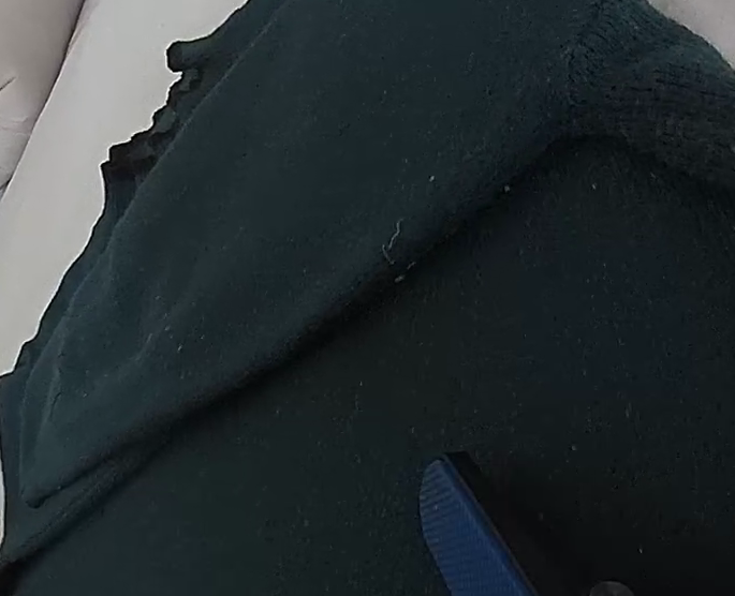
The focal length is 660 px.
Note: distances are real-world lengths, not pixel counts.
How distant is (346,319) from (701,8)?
0.129m

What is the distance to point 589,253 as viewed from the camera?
0.140m

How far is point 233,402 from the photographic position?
22.7 cm

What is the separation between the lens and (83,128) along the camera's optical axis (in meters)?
0.613

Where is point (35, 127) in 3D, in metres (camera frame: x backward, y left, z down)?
(-0.993, 0.540, -0.291)

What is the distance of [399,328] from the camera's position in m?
0.179

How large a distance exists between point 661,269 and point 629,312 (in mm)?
11

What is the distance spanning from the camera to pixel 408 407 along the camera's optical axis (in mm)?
170

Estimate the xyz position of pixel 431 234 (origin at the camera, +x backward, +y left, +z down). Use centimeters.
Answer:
(-16.8, -1.6, -1.6)

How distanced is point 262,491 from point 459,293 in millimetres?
90

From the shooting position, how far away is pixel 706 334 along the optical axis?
11.5 cm

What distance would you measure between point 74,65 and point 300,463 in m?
0.860

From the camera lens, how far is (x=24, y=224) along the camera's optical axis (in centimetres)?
75.5

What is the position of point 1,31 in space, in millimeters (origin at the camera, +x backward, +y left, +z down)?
(-960, 603, -467)

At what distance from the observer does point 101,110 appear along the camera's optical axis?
572mm

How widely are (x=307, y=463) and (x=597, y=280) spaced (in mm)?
100

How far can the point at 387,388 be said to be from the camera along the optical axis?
0.177 meters
